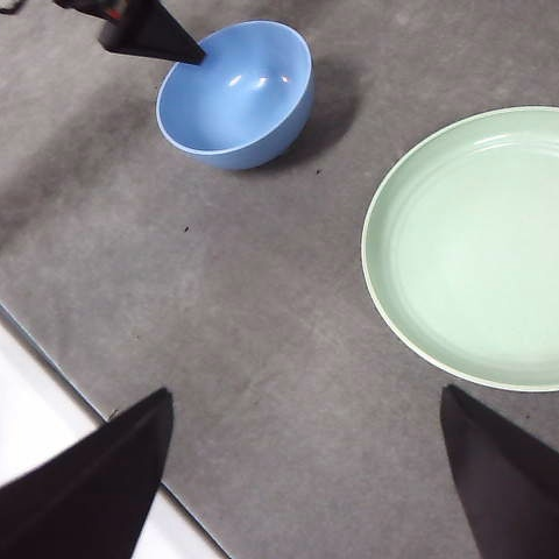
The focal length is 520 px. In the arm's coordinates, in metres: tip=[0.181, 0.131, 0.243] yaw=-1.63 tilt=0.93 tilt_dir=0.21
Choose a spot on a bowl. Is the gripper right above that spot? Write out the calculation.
Bowl: at (238, 93)
Going straight down, the gripper lands at: (429, 506)
Gap right in the image ≈ -0.130 m
Gap up in the image ≈ 0.346 m
Image right, in the arm's axes = (cos(yaw), sin(yaw)) = (cos(-1.63), sin(-1.63)) = (-0.059, -0.998)
Image up, in the arm's axes = (-sin(yaw), cos(yaw)) = (0.998, -0.059)
Move = gap right × image right + gap up × image up = -0.130 × (-0.059, -0.998) + 0.346 × (0.998, -0.059) = (0.353, 0.109) m
New position = tip + move = (0.181, 0.131) + (0.353, 0.109) = (0.534, 0.240) m
Length of the move = √(0.353² + 0.109²) = 0.369 m
Lined up (within 0.02 m)? 0.369 ≥ 0.02, so no
